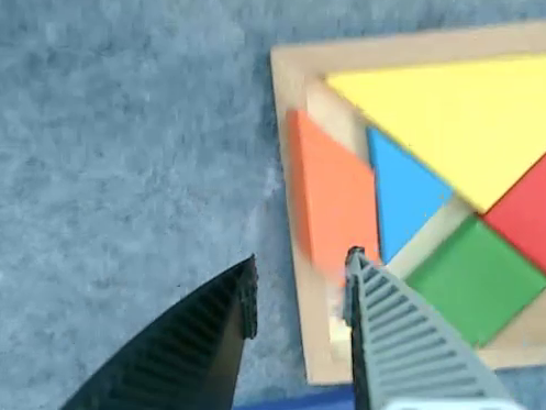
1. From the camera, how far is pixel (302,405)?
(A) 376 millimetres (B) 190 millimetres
(B) 190 millimetres
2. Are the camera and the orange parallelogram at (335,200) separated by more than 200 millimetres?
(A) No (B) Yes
(A) No
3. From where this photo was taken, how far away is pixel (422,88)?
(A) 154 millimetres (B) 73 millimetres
(A) 154 millimetres
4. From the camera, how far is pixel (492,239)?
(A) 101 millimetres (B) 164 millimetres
(B) 164 millimetres
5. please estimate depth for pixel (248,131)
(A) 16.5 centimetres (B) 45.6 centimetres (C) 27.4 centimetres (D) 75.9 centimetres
(A) 16.5 centimetres
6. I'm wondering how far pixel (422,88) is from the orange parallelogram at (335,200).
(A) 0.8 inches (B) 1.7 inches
(B) 1.7 inches
